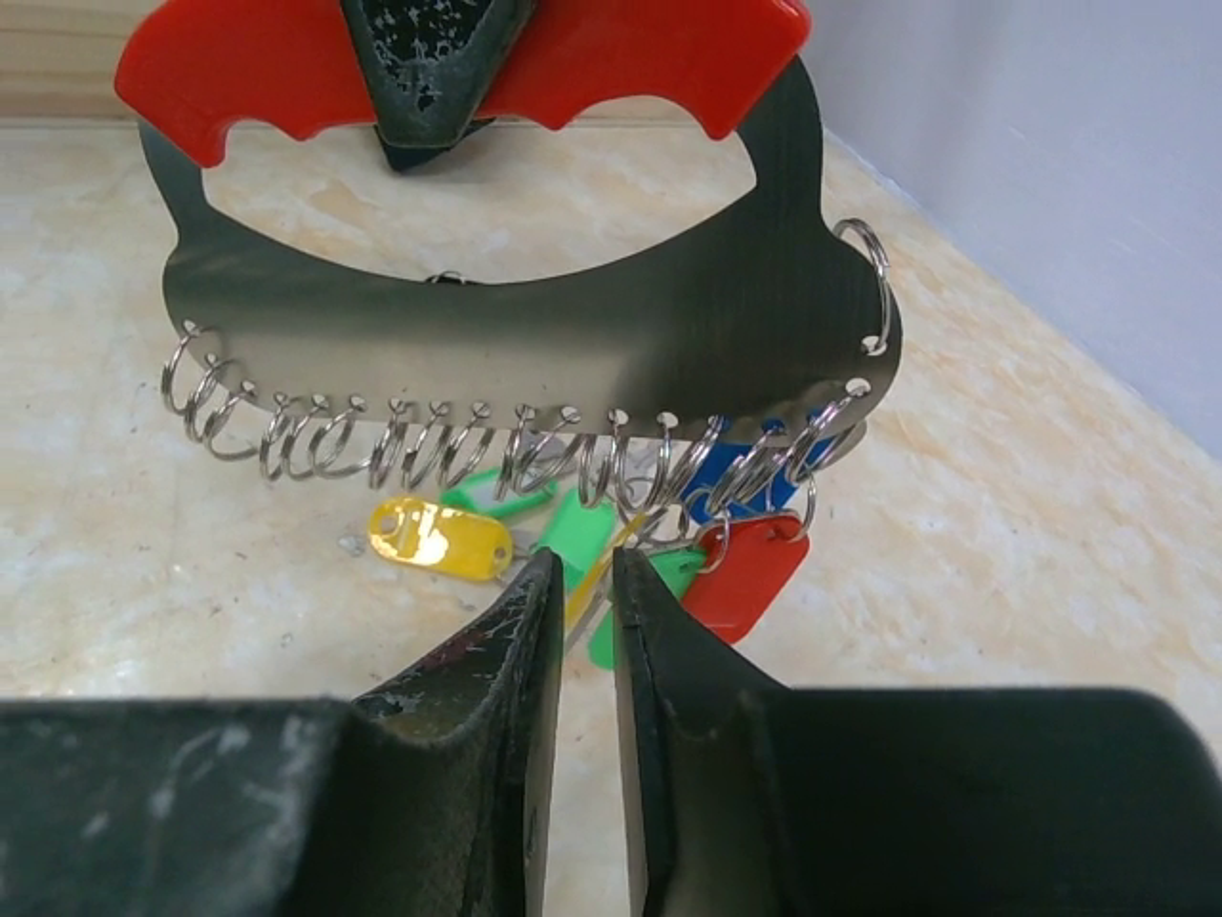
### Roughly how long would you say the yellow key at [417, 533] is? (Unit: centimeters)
About 4.9 cm.

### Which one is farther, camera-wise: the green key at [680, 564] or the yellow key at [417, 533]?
The yellow key.

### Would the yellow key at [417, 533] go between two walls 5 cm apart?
Yes.

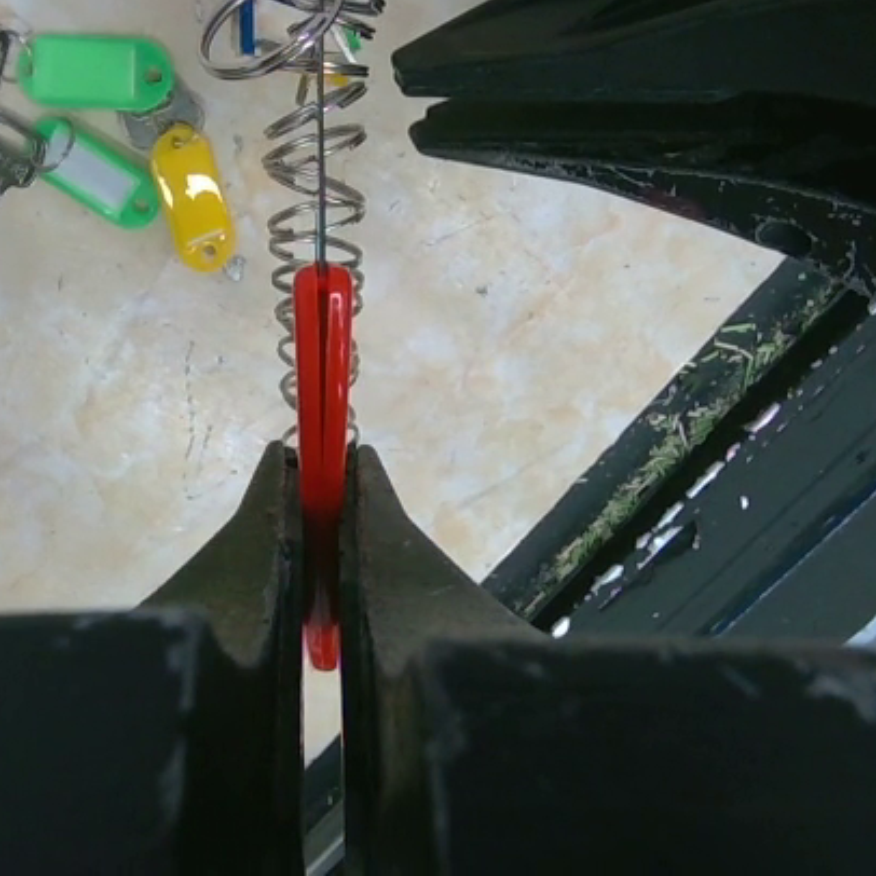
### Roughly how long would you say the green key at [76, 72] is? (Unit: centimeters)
About 4.9 cm.

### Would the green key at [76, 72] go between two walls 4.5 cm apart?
Yes.

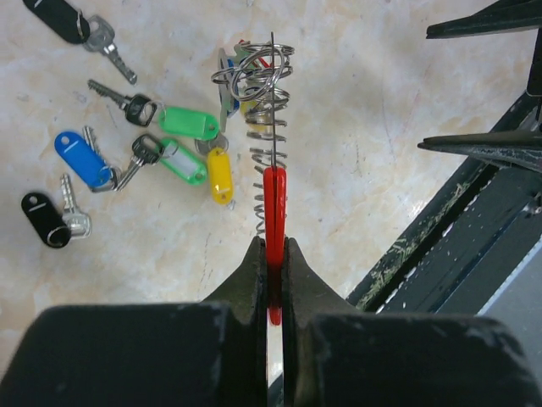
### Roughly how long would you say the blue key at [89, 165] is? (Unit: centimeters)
About 4.9 cm.

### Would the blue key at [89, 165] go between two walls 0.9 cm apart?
No.

